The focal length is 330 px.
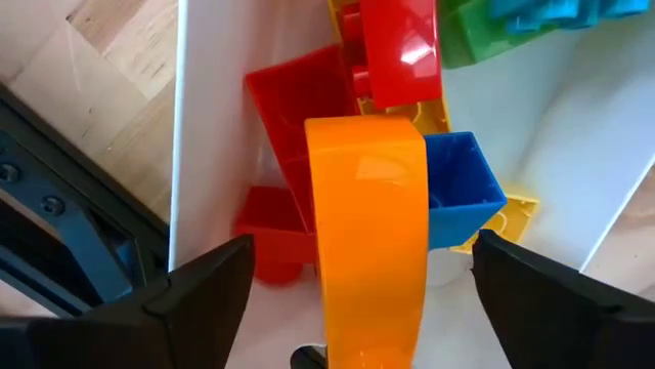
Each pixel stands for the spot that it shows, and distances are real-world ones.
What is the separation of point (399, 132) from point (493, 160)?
9.2 cm

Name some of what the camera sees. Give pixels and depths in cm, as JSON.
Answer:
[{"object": "glossy orange block", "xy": [370, 226], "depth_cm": 8.7}]

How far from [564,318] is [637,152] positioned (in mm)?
74

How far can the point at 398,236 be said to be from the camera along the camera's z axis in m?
0.089

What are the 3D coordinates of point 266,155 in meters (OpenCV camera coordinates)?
(-0.029, -0.015, 0.152)

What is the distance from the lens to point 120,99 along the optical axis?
0.150 meters

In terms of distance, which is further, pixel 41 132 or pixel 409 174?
pixel 41 132

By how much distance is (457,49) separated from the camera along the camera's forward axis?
0.375 ft

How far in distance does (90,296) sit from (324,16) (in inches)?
7.32

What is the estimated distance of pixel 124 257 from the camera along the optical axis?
0.154m

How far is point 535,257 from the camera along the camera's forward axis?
0.274 feet

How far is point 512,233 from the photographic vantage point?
146 mm

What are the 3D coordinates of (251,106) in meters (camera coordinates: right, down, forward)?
(-0.029, -0.030, 0.122)

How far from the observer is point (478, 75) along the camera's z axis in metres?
0.142

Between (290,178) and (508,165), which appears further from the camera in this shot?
(508,165)

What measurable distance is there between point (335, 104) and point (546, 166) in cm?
9.9

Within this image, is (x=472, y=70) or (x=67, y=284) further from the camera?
(x=67, y=284)

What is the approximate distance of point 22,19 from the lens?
13.7cm
